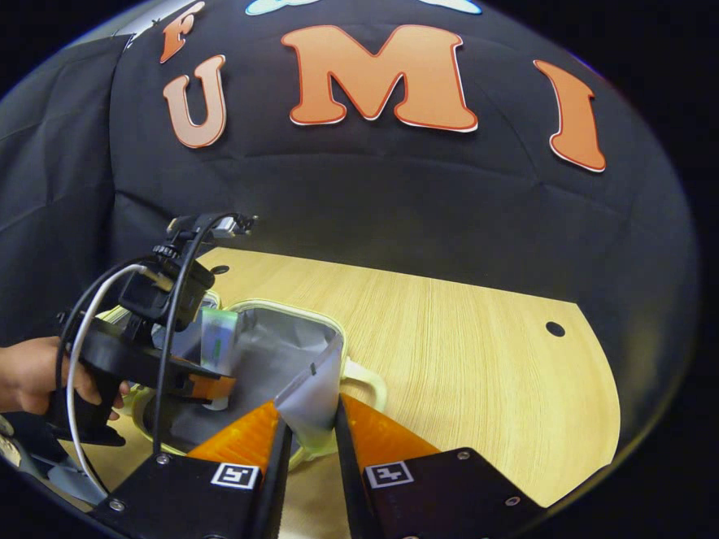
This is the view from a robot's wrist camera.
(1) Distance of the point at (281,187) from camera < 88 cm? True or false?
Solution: true
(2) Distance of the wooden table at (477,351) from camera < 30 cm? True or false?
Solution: false
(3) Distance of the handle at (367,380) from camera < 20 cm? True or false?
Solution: false
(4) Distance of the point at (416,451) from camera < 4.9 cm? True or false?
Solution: false
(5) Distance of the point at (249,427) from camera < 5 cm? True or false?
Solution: false
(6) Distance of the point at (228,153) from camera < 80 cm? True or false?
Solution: true
